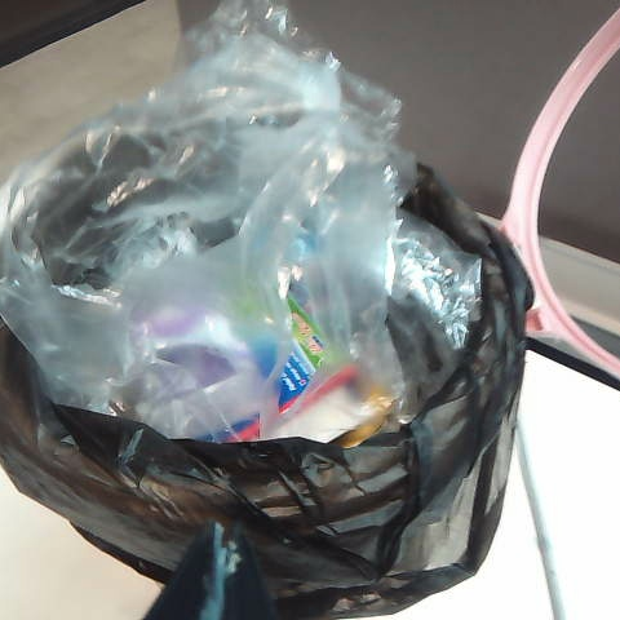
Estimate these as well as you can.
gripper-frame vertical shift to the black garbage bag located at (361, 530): down 3.4 inches
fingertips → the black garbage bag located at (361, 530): 4.6 inches
